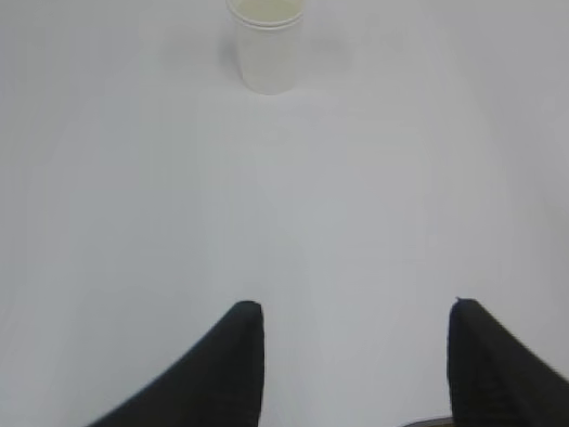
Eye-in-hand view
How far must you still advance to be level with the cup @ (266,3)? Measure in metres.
0.418 metres
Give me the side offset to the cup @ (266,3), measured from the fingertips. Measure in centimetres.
7.9 centimetres left
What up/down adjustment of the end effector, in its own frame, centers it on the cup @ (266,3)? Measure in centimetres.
6.5 centimetres up
